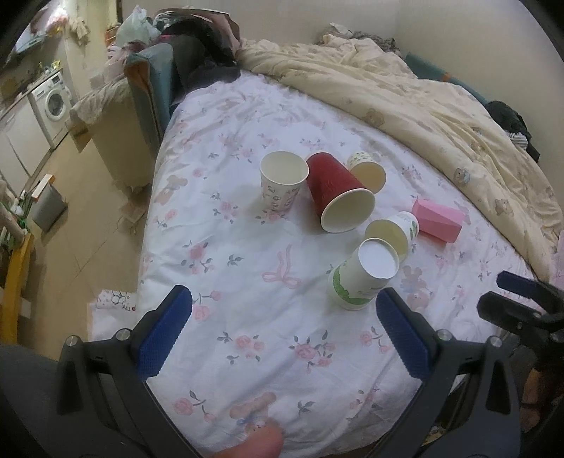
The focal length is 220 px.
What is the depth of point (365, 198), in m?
0.291
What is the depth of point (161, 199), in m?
0.308
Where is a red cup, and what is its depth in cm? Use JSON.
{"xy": [343, 202], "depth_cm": 28.7}
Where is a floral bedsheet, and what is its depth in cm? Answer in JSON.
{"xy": [265, 350], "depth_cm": 21.2}
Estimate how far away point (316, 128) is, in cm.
50.1
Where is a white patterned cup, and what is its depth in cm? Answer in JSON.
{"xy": [284, 171], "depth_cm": 29.5}
